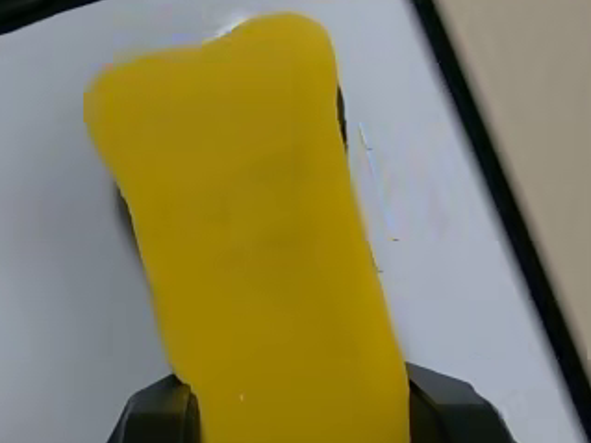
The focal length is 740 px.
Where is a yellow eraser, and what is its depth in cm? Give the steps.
Position in the image: (217, 139)
Endpoints: (153, 303), (364, 237)
Size in pixels = √((364 - 153)² + (303 - 237)²) = 221 px
Physical size ≈ 2.8 cm
Depth = focal length · physical size / size in pixels = 740 · 2.8 / 221 = 9.4 cm
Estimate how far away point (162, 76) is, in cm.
9.7
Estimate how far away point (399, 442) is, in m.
0.087
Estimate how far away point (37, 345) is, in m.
0.118
